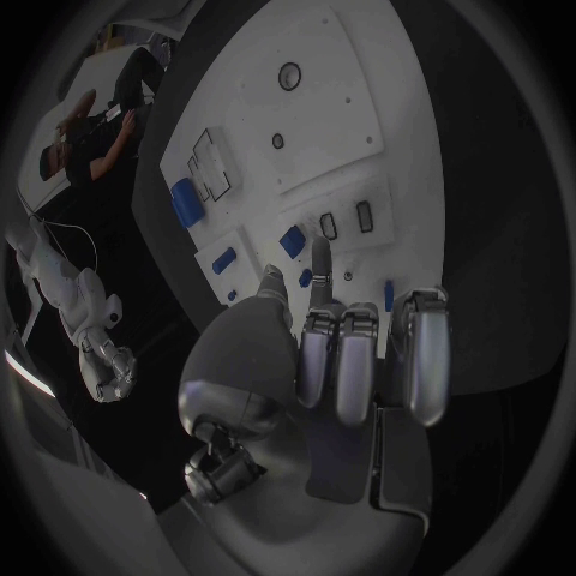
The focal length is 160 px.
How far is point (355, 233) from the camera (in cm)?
14.9
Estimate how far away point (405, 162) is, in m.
0.10
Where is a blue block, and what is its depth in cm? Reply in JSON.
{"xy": [293, 240], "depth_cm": 16.2}
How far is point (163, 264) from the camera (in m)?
0.47
